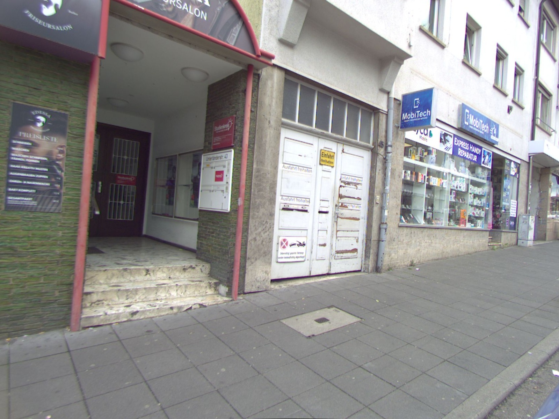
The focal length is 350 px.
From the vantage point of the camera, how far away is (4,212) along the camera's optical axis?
3.23 meters

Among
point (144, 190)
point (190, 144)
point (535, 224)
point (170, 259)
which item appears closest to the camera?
point (170, 259)

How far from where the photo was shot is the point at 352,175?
6.34 metres

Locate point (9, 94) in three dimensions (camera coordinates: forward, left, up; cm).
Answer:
(322, 241, 99)

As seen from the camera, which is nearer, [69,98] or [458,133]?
[69,98]

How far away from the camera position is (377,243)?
6.63 meters

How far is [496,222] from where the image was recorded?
11.8m

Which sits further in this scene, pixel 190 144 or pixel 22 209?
pixel 190 144

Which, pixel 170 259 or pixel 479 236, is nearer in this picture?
pixel 170 259

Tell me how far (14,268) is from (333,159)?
4.51m

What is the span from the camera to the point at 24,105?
330 cm

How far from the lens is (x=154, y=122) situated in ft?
27.1

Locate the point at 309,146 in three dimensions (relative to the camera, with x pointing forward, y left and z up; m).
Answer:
(5.63, -0.48, 0.99)

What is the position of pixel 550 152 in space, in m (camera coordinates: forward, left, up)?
(12.00, -9.75, 1.96)

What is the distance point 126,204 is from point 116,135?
146 centimetres

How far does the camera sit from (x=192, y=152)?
6.60 m

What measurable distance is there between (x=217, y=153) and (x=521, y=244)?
36.7ft

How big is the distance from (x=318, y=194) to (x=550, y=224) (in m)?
13.2

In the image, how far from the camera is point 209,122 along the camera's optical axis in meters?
5.35

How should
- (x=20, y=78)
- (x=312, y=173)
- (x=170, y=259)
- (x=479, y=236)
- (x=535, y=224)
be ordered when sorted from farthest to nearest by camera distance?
1. (x=535, y=224)
2. (x=479, y=236)
3. (x=312, y=173)
4. (x=170, y=259)
5. (x=20, y=78)

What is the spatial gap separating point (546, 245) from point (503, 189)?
2.28m

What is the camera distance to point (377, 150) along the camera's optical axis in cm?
650

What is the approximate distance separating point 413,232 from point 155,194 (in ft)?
18.9
